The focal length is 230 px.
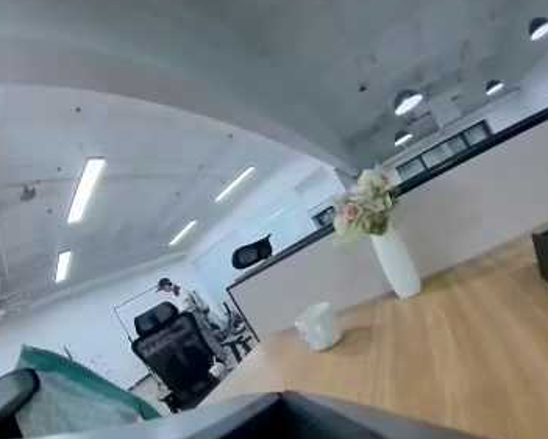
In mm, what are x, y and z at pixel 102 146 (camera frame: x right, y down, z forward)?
(-2308, -1091, 2843)

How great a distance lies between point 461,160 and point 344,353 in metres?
0.550

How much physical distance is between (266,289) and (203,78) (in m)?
1.437

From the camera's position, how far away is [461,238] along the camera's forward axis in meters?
0.507

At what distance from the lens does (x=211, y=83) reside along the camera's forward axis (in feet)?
5.086

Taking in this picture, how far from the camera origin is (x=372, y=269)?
62.1cm

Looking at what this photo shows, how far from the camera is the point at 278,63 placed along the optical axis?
3064 millimetres

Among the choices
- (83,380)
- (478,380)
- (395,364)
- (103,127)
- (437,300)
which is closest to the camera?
(83,380)

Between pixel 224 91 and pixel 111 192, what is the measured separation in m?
3.077

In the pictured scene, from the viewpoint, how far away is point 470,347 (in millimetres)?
235

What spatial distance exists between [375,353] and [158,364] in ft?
5.075

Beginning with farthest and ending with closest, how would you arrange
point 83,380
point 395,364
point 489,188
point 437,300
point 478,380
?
point 489,188, point 437,300, point 395,364, point 478,380, point 83,380

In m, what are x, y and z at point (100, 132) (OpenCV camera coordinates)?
(-2.196, -1.214, 2.659)

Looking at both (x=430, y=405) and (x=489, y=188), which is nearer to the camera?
(x=430, y=405)

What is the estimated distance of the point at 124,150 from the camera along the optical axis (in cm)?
317.5

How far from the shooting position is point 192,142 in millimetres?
3922

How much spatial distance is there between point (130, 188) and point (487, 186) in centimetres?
453.7

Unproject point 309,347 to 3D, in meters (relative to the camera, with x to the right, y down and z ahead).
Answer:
(0.092, 0.323, 0.530)

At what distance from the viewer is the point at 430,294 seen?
453 mm

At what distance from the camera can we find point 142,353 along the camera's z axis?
4.283ft

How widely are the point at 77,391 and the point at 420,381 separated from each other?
399 millimetres

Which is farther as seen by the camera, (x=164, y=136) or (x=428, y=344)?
(x=164, y=136)
